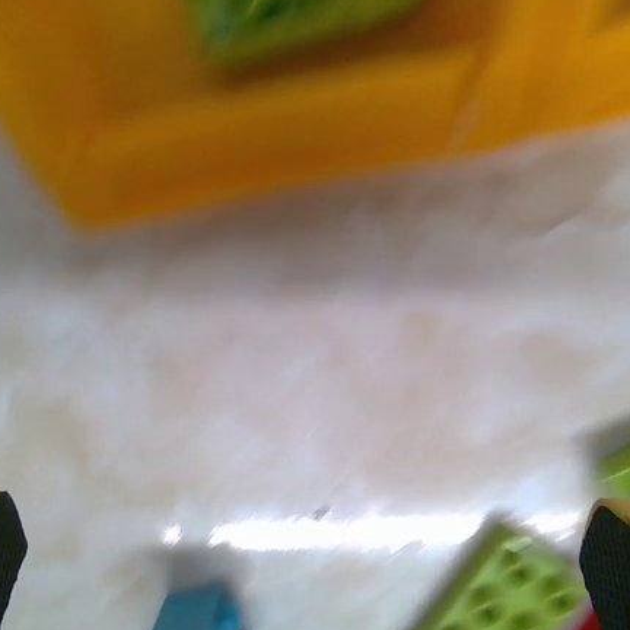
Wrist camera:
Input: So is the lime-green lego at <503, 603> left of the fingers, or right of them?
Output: right
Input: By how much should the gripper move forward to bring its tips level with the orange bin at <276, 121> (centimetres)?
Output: ~7.3 centimetres
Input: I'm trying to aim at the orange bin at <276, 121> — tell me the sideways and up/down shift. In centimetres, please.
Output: 0.6 centimetres to the left; 5.4 centimetres up
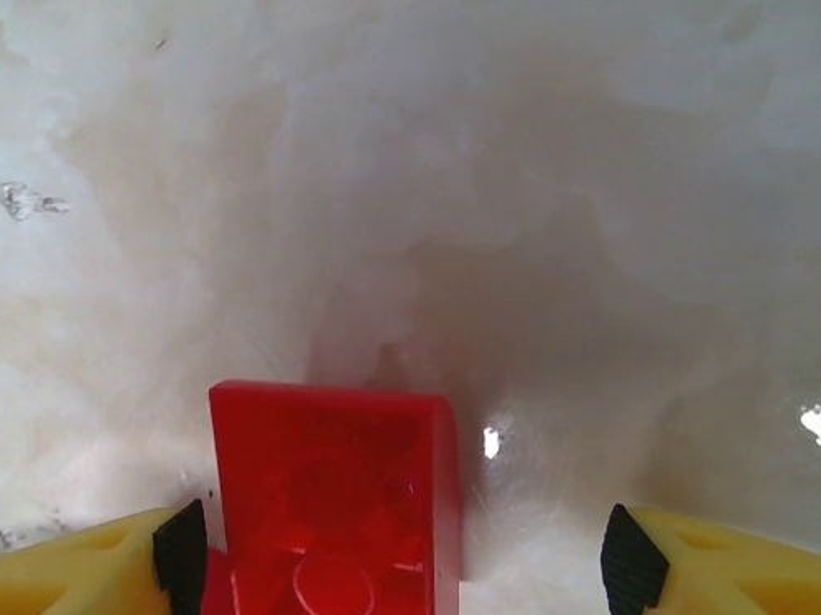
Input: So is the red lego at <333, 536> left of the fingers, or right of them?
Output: left
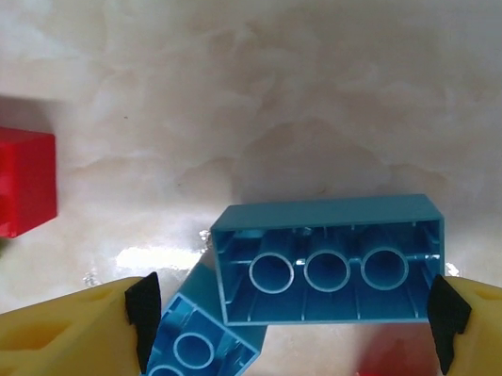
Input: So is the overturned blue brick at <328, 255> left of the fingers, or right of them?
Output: right
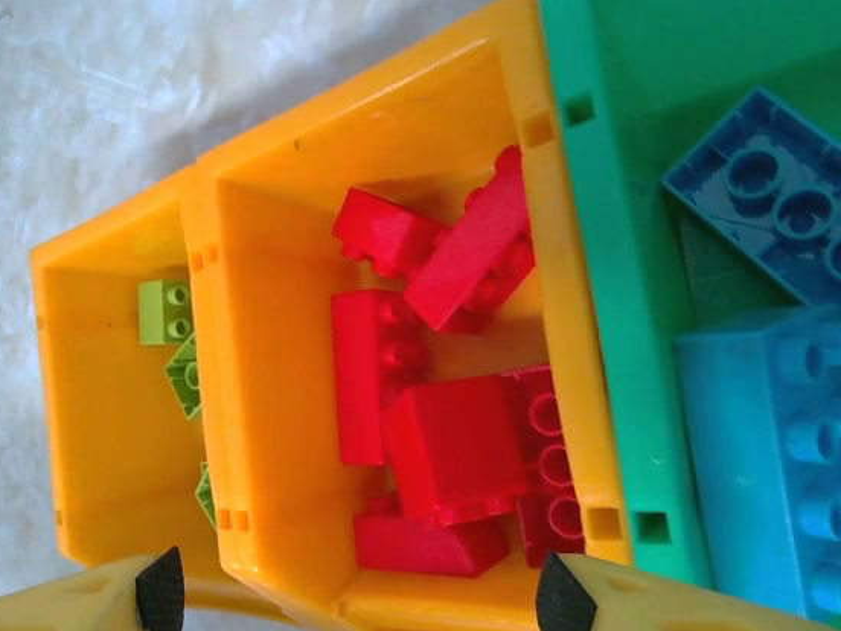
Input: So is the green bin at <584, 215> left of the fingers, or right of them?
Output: right
